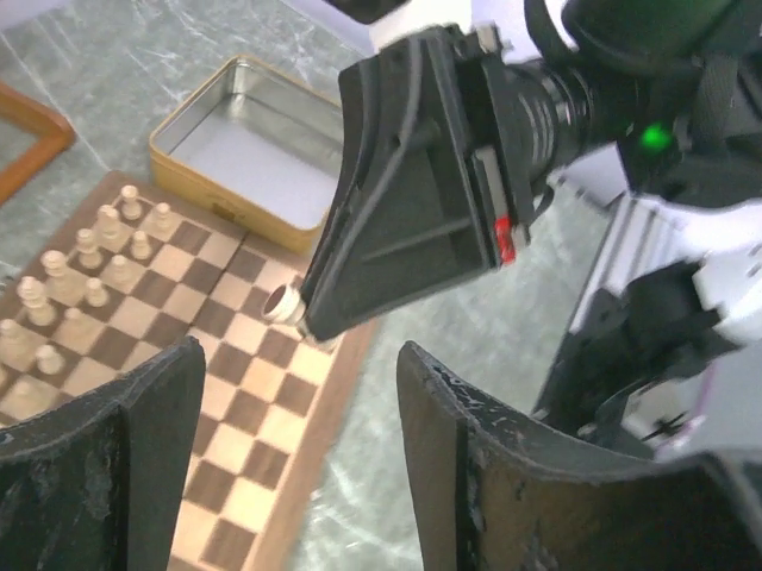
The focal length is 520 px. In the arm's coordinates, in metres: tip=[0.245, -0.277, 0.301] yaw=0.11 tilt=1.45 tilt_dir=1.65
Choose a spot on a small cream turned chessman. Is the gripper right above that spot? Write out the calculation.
Small cream turned chessman: at (88, 250)
Going straight down, the gripper lands at: (224, 504)
Offset right in the image ≈ -0.131 m
Offset up in the image ≈ 0.181 m
Image right, in the arm's axes = (cos(yaw), sin(yaw)) = (cos(0.11), sin(0.11)) = (0.994, 0.110)
Image up, in the arm's axes = (-sin(yaw), cos(yaw)) = (-0.110, 0.994)
Move = offset right × image right + offset up × image up = -0.131 × (0.994, 0.110) + 0.181 × (-0.110, 0.994) = (-0.150, 0.166) m
Goal = tip + move = (0.245, -0.277) + (-0.150, 0.166) = (0.095, -0.111) m
Length of the move = √((-0.150)² + 0.166²) = 0.224 m
Lined up (within 0.02 m)? 0.224 ≥ 0.02, so no
